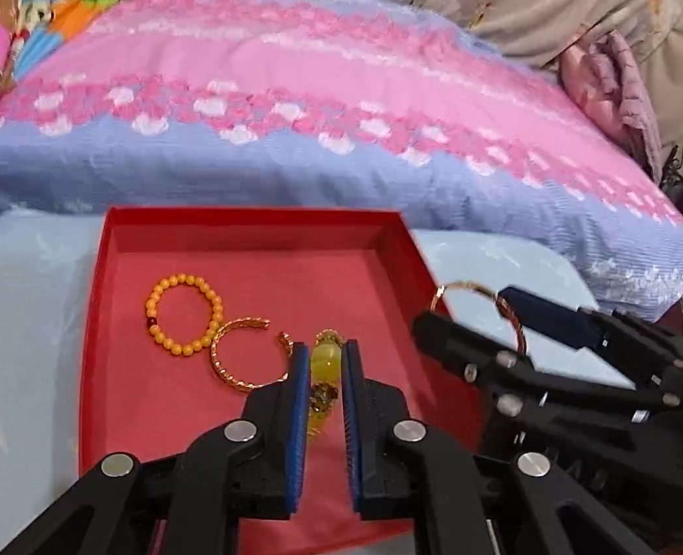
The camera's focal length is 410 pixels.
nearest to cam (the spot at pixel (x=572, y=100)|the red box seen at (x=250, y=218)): the red box seen at (x=250, y=218)
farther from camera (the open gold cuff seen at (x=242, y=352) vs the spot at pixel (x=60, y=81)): the spot at pixel (x=60, y=81)
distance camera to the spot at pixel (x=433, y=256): 39 cm
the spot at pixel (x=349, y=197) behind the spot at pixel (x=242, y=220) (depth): 10 cm
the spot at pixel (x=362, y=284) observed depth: 34 cm
